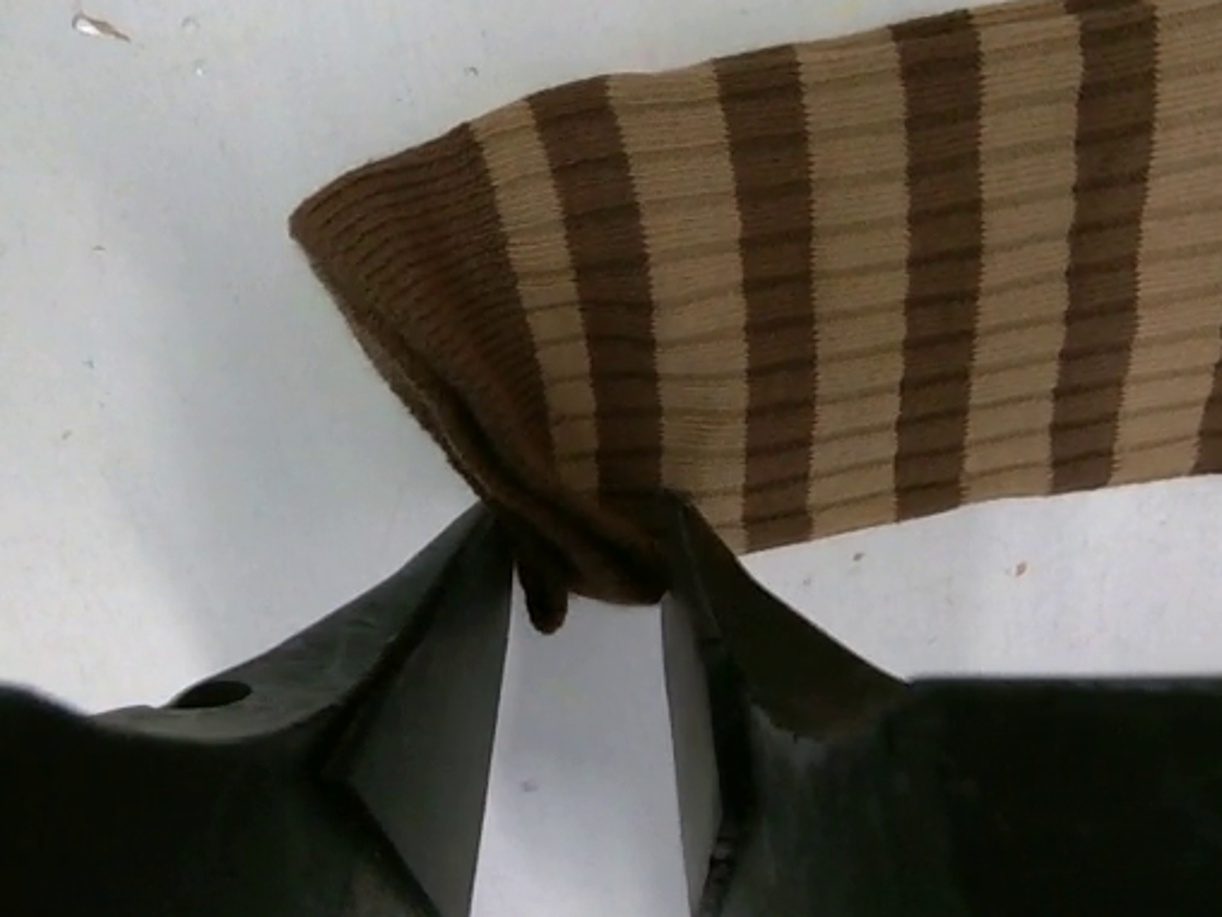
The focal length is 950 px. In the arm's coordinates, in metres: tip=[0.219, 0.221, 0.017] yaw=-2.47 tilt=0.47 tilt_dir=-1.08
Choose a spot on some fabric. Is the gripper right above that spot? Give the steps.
Fabric: pixel (1025, 249)
Spot straight below the gripper: (582, 519)
Error right in the image ≈ 0.066 m
Error up in the image ≈ 0.042 m
Image right, in the arm's axes = (cos(yaw), sin(yaw)) = (cos(-2.47), sin(-2.47)) = (-0.783, -0.622)
Image up, in the arm's axes = (-sin(yaw), cos(yaw)) = (0.622, -0.783)
Move = error right × image right + error up × image up = 0.066 × (-0.783, -0.622) + 0.042 × (0.622, -0.783) = (-0.026, -0.074) m
New position = tip + move = (0.219, 0.221) + (-0.026, -0.074) = (0.193, 0.147) m
Length of the move = √((-0.026)² + (-0.074)²) = 0.078 m
Lined up (within 0.02 m)? 0.078 ≥ 0.02, so no
